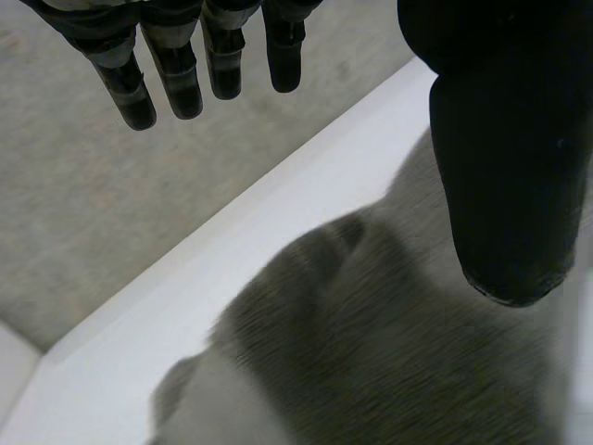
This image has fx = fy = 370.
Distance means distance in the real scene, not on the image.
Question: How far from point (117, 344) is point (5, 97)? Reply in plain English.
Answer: Straight line: 0.43 m.

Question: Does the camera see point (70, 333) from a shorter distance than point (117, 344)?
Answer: no

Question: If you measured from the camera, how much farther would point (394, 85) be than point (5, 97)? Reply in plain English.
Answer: By about 0.16 m.

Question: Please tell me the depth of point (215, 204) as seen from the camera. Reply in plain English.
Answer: Maybe 0.70 m.

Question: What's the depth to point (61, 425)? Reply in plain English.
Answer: About 0.36 m.

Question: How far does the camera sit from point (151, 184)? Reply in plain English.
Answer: About 0.66 m from the camera.

